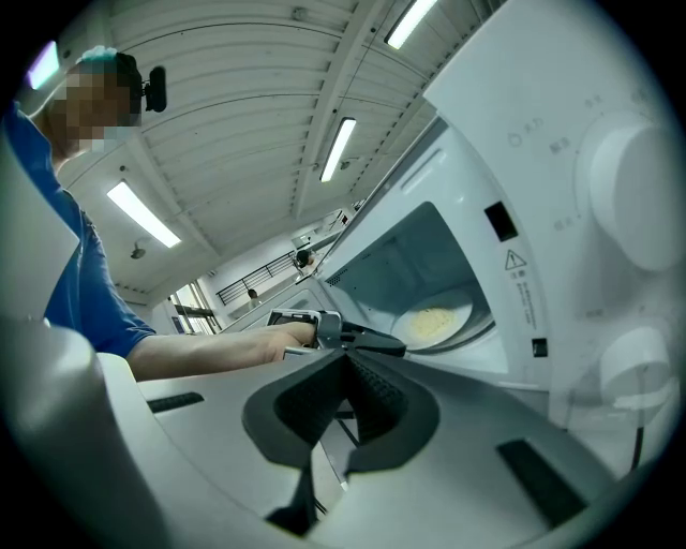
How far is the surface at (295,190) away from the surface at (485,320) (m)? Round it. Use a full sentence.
Measured in 3D, the distance from the surface at (295,190) to the surface at (485,320) is 3.26 m.
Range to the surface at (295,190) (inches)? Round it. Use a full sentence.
The estimated depth of the surface at (295,190) from the camera is 109 in.
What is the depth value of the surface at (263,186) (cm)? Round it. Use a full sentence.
In camera coordinates, the surface at (263,186) has a depth of 218 cm.
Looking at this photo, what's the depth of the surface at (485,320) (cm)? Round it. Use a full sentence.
The surface at (485,320) is at a depth of 16 cm.
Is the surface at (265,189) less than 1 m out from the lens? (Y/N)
N
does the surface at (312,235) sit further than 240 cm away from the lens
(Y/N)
Y
